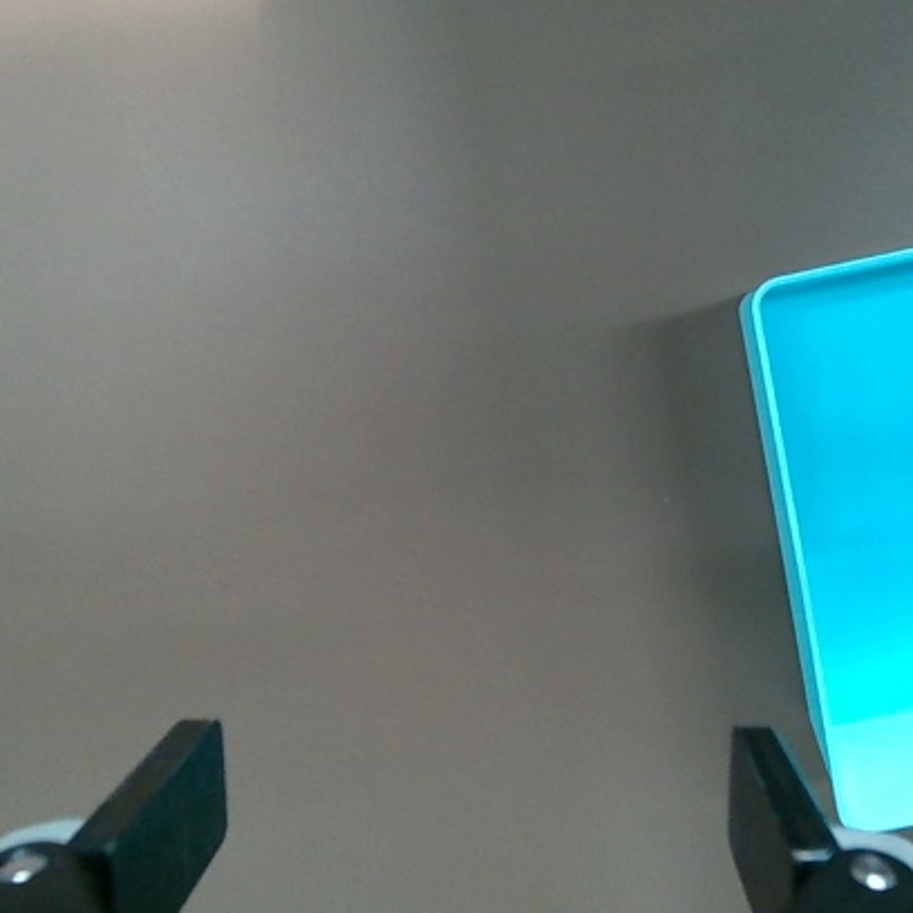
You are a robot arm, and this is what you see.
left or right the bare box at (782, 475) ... right
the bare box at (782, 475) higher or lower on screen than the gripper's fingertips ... higher
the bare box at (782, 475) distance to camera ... 0.496 m
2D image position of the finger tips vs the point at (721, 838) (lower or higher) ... higher
